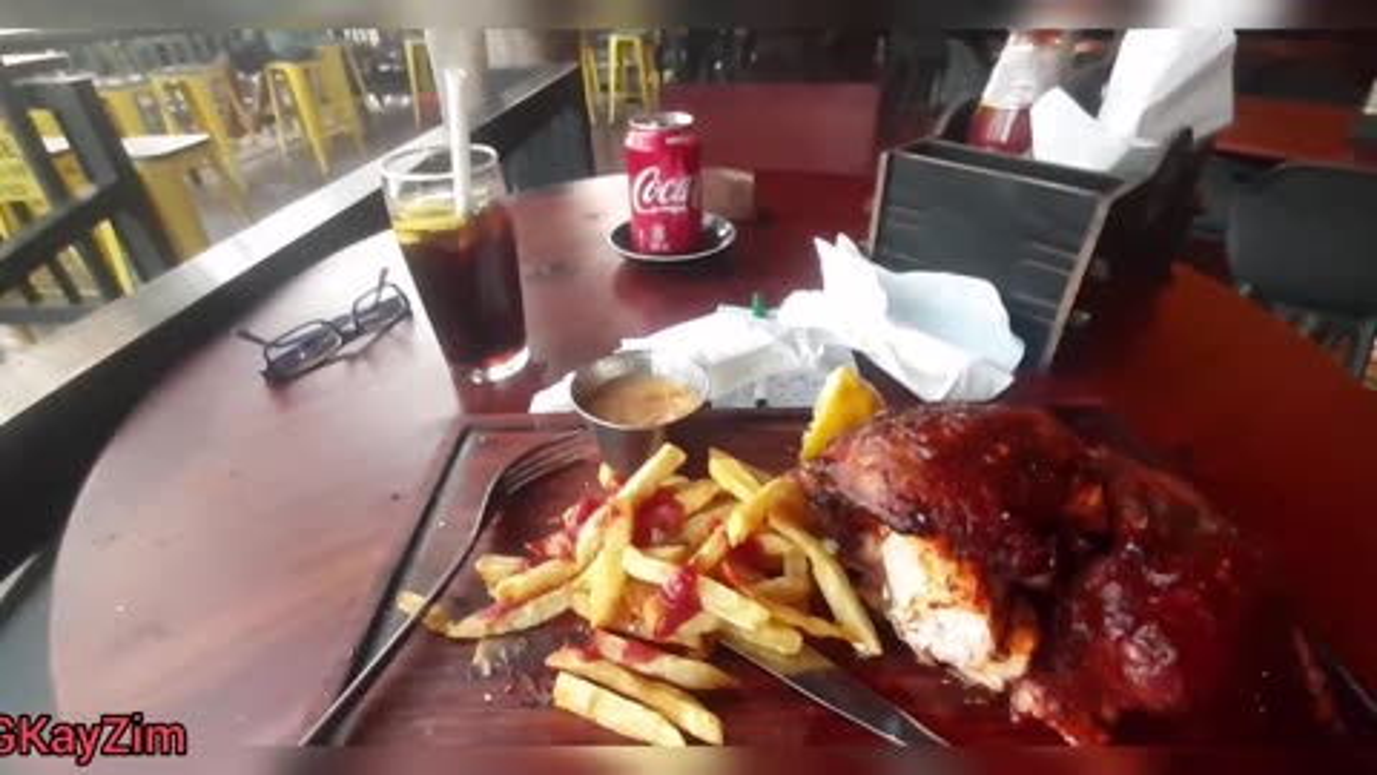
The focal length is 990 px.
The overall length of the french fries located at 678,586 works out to seventeen centimetres.
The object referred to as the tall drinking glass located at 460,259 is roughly thirteen centimetres long.
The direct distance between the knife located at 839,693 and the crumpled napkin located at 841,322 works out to twenty-three centimetres.
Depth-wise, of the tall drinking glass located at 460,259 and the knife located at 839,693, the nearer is the knife.
